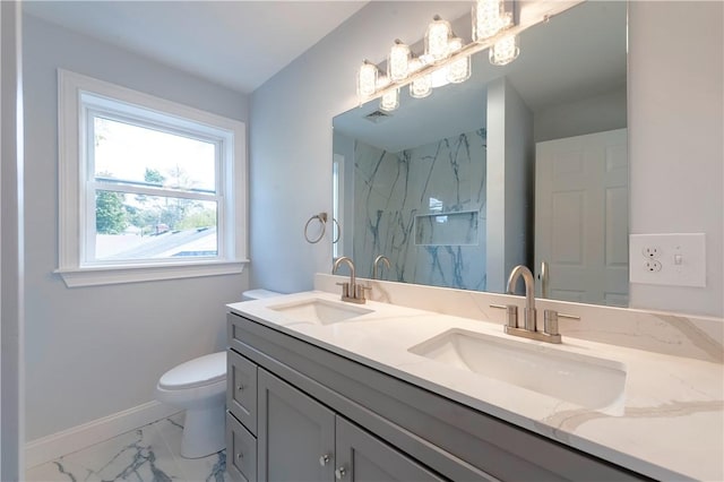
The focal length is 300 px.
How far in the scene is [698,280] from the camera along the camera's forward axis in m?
0.76

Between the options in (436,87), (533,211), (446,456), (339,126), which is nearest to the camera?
(446,456)

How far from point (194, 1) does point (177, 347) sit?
2.02 m

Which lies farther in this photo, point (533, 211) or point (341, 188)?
point (341, 188)

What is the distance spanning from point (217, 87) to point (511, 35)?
2.01 metres

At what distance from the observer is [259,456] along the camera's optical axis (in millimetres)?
1155

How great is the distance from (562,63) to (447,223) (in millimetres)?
646

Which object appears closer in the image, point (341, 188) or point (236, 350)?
point (236, 350)

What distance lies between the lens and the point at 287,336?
1.04 m

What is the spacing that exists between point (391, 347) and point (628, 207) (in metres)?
0.78

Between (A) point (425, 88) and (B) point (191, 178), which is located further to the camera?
(B) point (191, 178)

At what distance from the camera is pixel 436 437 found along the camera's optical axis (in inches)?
25.3

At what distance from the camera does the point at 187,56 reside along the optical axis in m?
1.87

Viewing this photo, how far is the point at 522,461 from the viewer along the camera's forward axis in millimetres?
531

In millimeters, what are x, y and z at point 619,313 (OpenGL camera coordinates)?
(719, -204, -840)

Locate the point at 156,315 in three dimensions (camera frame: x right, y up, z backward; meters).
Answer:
(-1.33, -0.48, -1.95)

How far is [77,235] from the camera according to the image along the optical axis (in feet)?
5.49

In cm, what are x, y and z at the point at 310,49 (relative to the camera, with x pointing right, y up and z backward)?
(-32, 118, -184)

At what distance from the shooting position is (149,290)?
193 cm

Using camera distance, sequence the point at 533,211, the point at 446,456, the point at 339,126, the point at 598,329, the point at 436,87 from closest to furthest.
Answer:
1. the point at 446,456
2. the point at 598,329
3. the point at 533,211
4. the point at 436,87
5. the point at 339,126

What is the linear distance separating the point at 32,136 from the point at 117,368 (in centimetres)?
135

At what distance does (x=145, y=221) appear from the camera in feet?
6.63

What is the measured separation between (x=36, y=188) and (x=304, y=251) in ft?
4.60
